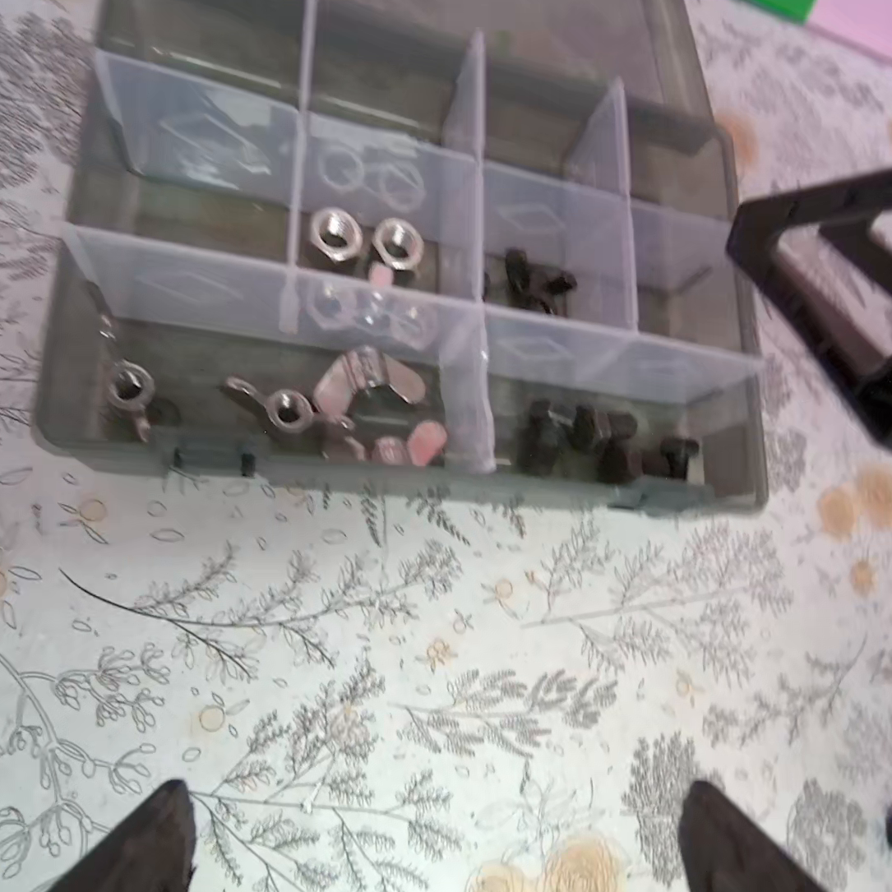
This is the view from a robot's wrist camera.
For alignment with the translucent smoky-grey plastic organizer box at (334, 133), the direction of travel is left.
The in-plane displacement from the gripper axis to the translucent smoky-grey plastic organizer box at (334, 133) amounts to 0.039 metres to the left and 0.109 metres up.
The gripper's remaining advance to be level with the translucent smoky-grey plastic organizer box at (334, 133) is 0.195 metres.
